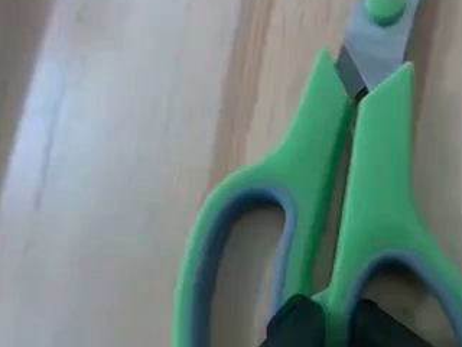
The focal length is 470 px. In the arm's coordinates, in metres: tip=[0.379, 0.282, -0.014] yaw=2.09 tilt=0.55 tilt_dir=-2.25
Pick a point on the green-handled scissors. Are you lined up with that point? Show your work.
Green-handled scissors: pixel (378, 190)
Spot straight below the gripper: (345, 325)
Error right in the picture ≈ 0.010 m
Error up in the picture ≈ 0.028 m
Picture right, in the arm's axes = (cos(yaw), sin(yaw)) = (cos(2.09), sin(2.09)) = (-0.496, 0.868)
Picture up, in the arm's axes = (-sin(yaw), cos(yaw)) = (-0.868, -0.496)
Move = error right × picture right + error up × picture up = 0.010 × (-0.496, 0.868) + 0.028 × (-0.868, -0.496) = (-0.029, -0.005) m
Target = tip + move = (0.379, 0.282) + (-0.029, -0.005) = (0.350, 0.277) m
Distance to move = √((-0.029)² + (-0.005)²) = 0.029 m
Lined up (within 0.02 m)? 0.029 ≥ 0.02, so no
